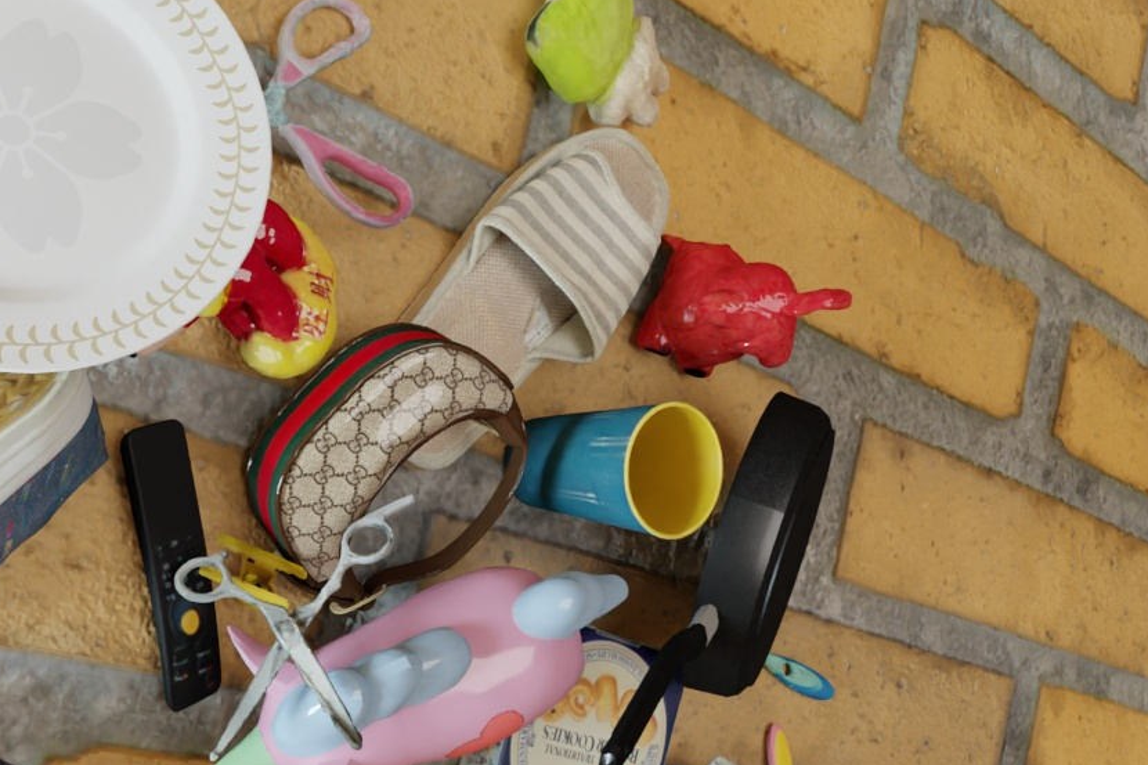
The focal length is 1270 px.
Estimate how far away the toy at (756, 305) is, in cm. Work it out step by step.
Edges: (662, 236), (848, 307)
Physical size across the view ≈ 13.0 cm
Apparent size = sqrt((848 - 662)^2 + (307 - 236)^2) = 199 px
Distance from the camera = focal length * physical size / apparent size = 1270 * 13.0 / 199 = 83.0 cm
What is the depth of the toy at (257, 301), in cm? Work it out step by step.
Edges: (322, 242), (245, 365)
Physical size across the view ≈ 7.6 cm
Apparent size = sqrt((322 - 245)^2 + (365 - 242)^2) = 145 px
Distance from the camera = focal length * physical size / apparent size = 1270 * 7.6 / 145 = 66.6 cm
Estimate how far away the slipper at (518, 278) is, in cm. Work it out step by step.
Edges: (643, 146), (408, 463)
Physical size across the view ≈ 24.1 cm
Apparent size = sqrt((643 - 408)^2 + (463 - 146)^2) = 395 px
Distance from the camera = focal length * physical size / apparent size = 1270 * 24.1 / 395 = 77.5 cm
